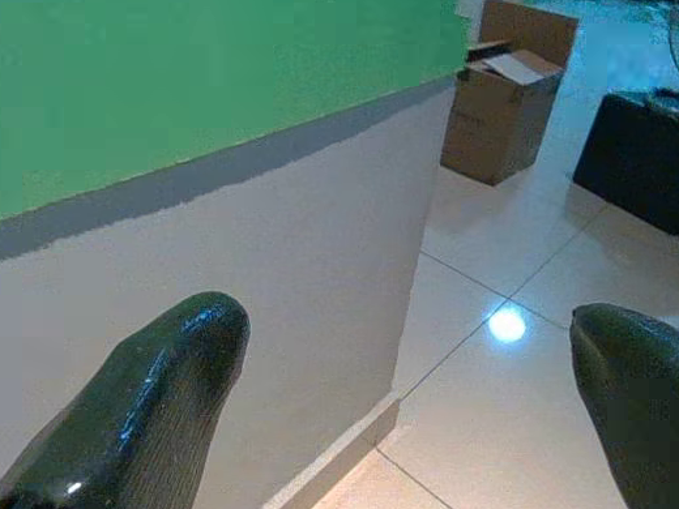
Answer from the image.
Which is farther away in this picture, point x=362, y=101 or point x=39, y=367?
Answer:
Point x=362, y=101.
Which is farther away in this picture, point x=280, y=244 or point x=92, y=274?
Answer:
Point x=280, y=244.
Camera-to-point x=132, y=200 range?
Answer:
35.0 centimetres.
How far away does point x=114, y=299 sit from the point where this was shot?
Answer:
37.6 centimetres.
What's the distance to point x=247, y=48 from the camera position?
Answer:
36.0 centimetres.
